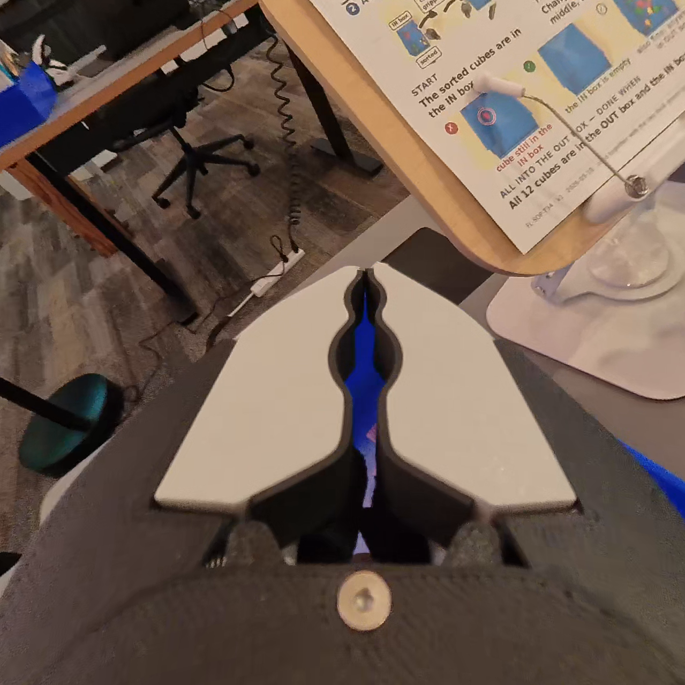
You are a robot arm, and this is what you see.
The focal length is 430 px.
The direct distance between the surface at (557, 172) and the surface at (541, 333) works out to 18.6 centimetres.
The additional distance from the camera to the surface at (354, 138), beyond the surface at (23, 569), is 210.5 centimetres.
The surface at (459, 181) appears at a camera distance of 20.4 centimetres.
For the surface at (218, 204) versus the surface at (158, 28), the deeper object is the surface at (218, 204).
From the surface at (218, 204) to the surface at (459, 181) it is 235.0 centimetres.
The depth of the surface at (541, 333) is 36.3 centimetres.
